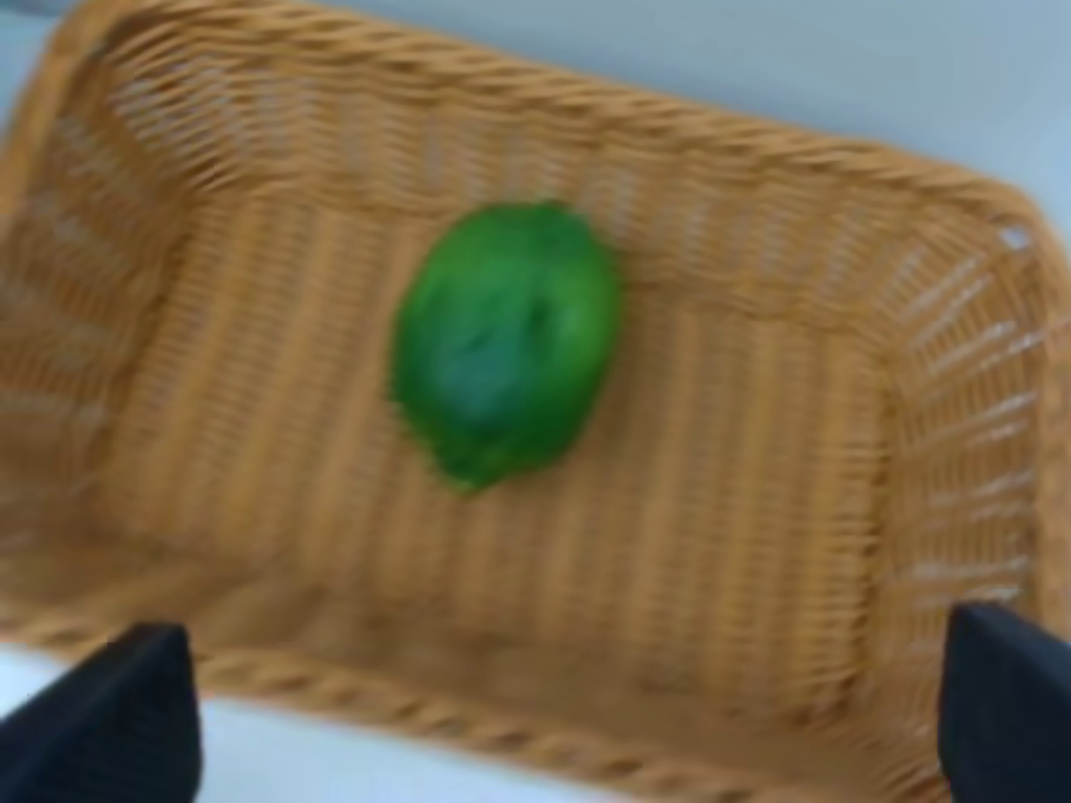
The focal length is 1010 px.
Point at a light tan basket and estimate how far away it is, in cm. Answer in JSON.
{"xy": [789, 168], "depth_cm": 29.8}
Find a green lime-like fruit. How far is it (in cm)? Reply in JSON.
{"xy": [501, 342], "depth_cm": 26.1}
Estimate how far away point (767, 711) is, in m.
0.30
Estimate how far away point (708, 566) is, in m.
0.31
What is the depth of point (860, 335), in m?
0.34
